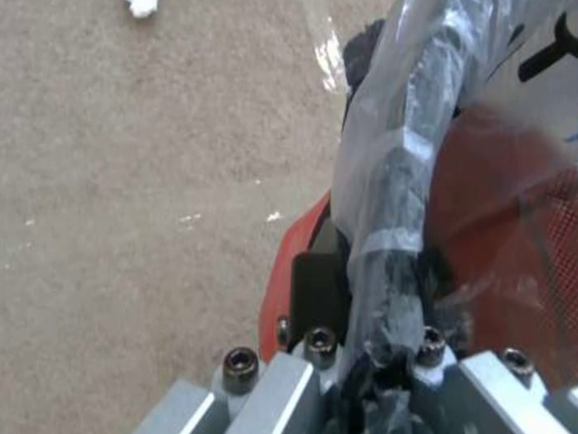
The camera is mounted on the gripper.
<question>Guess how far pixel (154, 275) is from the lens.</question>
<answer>43cm.</answer>
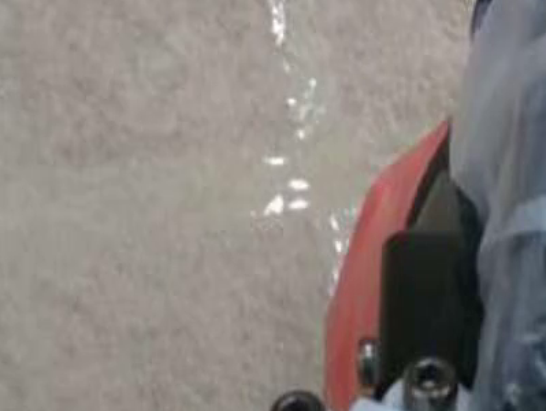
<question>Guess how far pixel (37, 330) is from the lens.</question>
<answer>43cm.</answer>
